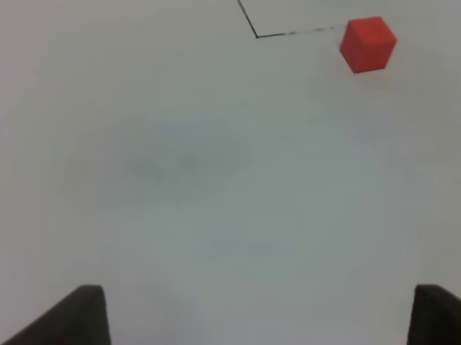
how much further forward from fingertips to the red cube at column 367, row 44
around 401 mm
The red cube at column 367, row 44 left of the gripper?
no
